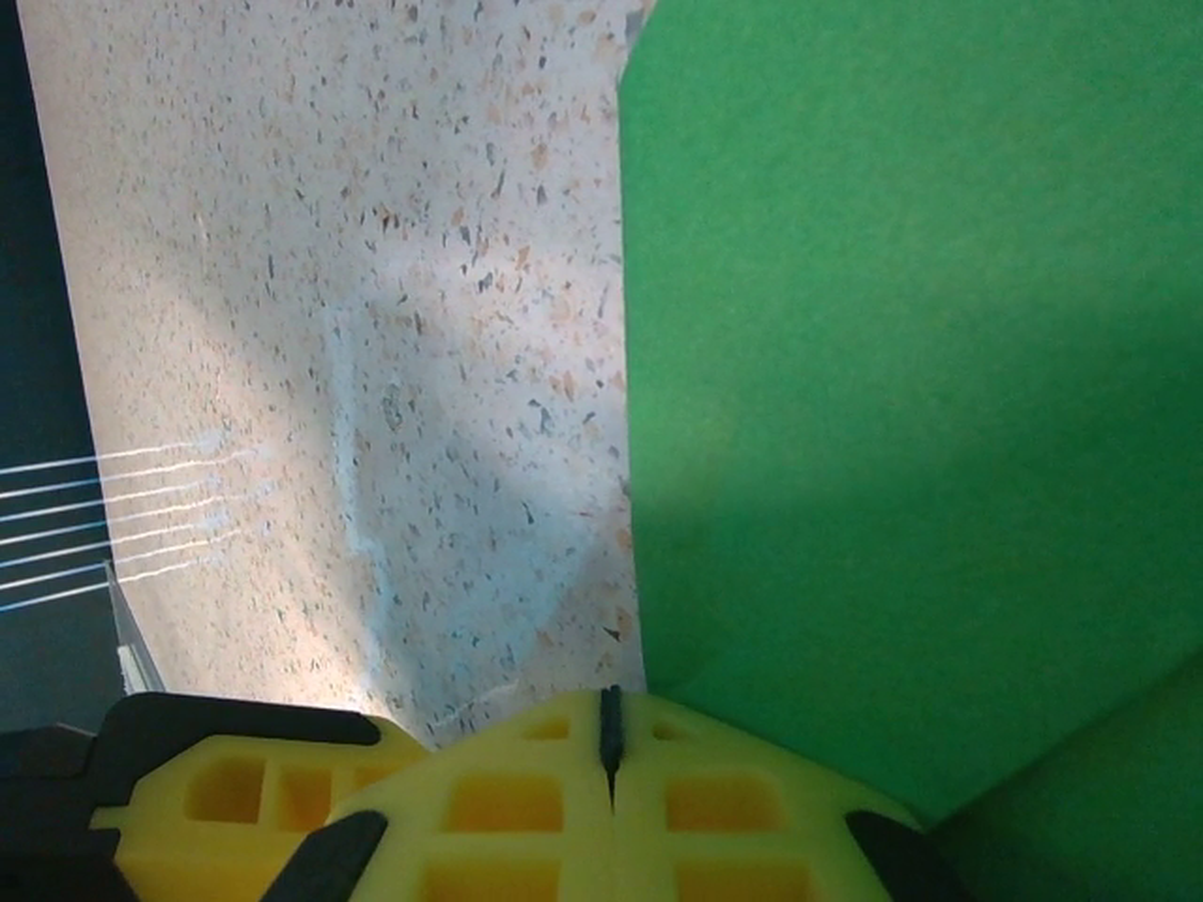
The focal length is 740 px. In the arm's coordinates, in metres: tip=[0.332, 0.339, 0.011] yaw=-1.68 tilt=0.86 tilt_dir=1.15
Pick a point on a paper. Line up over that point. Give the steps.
Paper: pixel (903, 376)
Spot straight below the gripper: (630, 723)
Offset right in the picture ≈ 0.034 m
Offset up in the picture ≈ 0.047 m
Picture right, in the arm's axes = (cos(yaw), sin(yaw)) = (cos(-1.68), sin(-1.68)) = (-0.109, -0.994)
Picture up, in the arm's axes = (-sin(yaw), cos(yaw)) = (0.994, -0.109)
Move = offset right × picture right + offset up × picture up = 0.034 × (-0.109, -0.994) + 0.047 × (0.994, -0.109) = (0.043, -0.039) m
Target = tip + move = (0.332, 0.339) + (0.043, -0.039) = (0.375, 0.300) m
Distance to move = √(0.043² + (-0.039)²) = 0.058 m
Lined up to begin with (within 0.02 m)? 0.058 ≥ 0.02, so no
